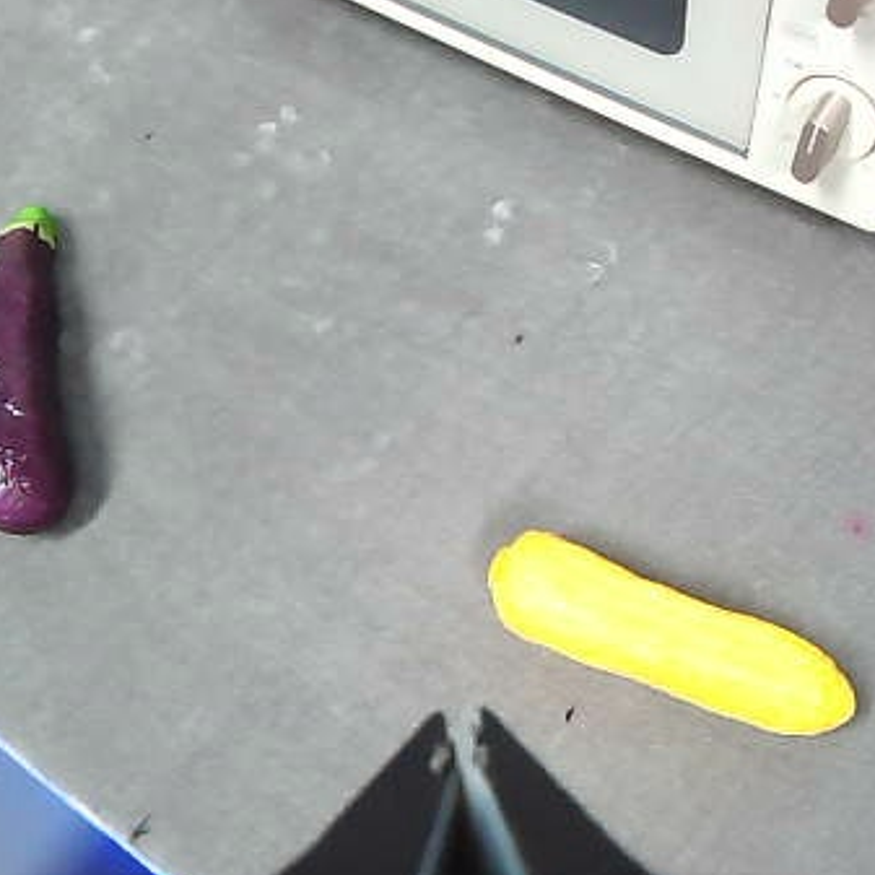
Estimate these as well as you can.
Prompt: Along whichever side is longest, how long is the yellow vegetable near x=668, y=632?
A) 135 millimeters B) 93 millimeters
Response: A

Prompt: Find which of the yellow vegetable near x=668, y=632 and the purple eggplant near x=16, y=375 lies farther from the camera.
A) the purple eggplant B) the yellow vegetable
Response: A

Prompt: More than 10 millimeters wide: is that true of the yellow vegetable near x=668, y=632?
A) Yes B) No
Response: A

